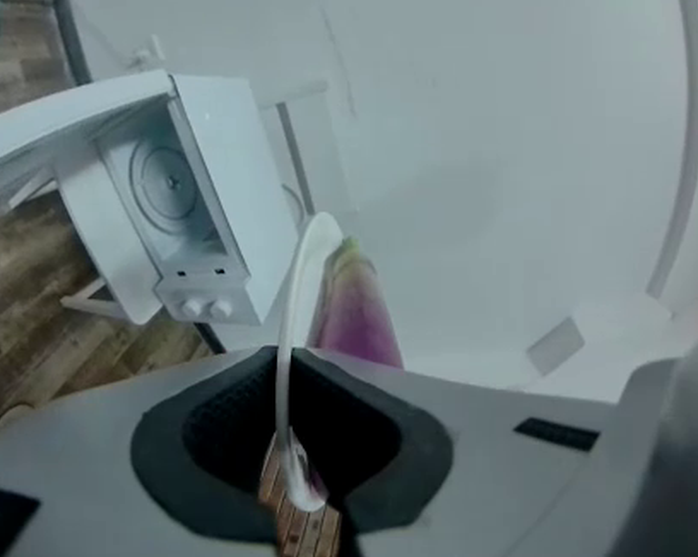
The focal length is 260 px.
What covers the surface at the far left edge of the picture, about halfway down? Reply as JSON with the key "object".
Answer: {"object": "brown wood-look flooring"}
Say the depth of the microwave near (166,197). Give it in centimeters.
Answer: About 44.8 centimeters
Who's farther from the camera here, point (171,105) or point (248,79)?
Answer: Point (248,79)
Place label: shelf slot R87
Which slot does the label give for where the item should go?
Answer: Slot R87
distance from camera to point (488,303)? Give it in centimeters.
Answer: About 89.8 centimeters
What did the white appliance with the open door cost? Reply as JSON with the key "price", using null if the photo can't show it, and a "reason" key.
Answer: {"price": null, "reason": "The photo does not show what the appliance cost."}
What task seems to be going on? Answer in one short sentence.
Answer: The gripper seems to be moving a plate near an open toy-like microwave, perhaps to put it inside.
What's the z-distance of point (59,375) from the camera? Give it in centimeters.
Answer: About 46.5 centimeters
